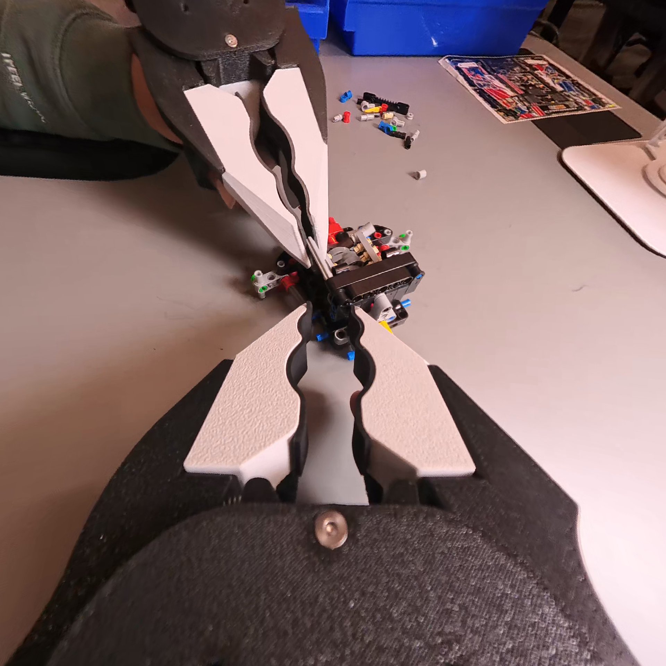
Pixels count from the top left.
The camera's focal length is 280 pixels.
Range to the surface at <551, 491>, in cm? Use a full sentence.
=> The distance from the camera to the surface at <551, 491> is 5.9 centimeters.
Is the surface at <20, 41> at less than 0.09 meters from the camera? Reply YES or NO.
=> NO
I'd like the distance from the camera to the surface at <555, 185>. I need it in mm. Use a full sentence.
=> Measured from the camera, the surface at <555, 185> is 288 millimeters away.
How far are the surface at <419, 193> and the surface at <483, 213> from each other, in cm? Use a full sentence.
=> Between the surface at <419, 193> and the surface at <483, 213>, the distance is 6.1 centimeters.
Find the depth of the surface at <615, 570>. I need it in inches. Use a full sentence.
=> The surface at <615, 570> sits 5.5 inches from the camera.
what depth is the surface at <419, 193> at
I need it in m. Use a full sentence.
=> The estimated depth of the surface at <419, 193> from the camera is 0.263 meters.
